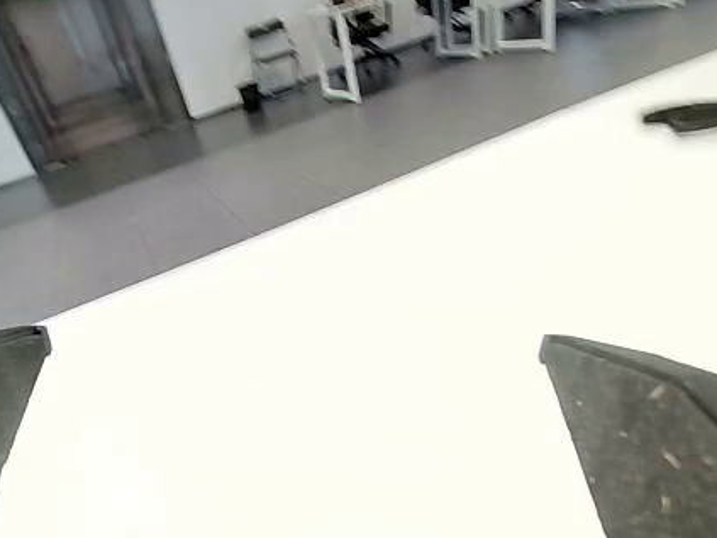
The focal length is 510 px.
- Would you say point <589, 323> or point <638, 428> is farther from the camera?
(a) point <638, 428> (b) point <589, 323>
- (b)
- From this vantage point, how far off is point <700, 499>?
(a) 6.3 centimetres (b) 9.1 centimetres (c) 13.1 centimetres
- (a)
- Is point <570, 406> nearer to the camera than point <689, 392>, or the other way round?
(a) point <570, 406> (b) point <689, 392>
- (b)
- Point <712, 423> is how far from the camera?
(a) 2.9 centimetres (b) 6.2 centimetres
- (b)
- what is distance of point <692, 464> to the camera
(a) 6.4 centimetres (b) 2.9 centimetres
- (a)
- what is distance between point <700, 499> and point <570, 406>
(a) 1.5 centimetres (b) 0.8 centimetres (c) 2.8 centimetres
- (c)
